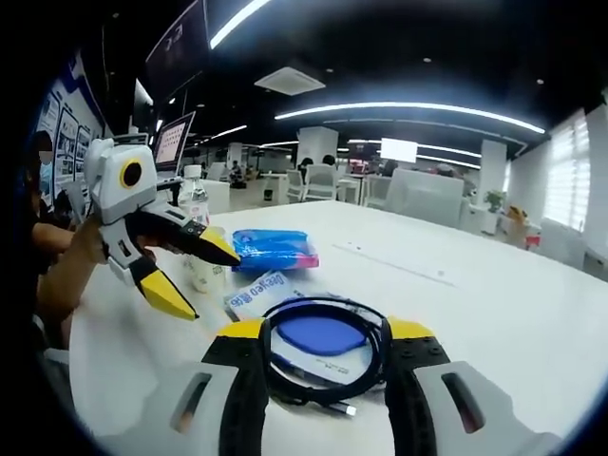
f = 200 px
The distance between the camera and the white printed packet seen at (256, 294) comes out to 0.8 feet.
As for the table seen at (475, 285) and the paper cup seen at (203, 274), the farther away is the table.
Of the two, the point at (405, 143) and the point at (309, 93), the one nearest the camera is the point at (405, 143).
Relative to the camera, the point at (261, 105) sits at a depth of 13.0 feet.
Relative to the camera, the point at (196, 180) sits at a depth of 0.9 feet.
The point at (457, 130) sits 12.3 feet from the camera.
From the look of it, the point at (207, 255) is 0.6 feet from the camera.
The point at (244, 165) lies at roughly 16.0 feet from the camera.
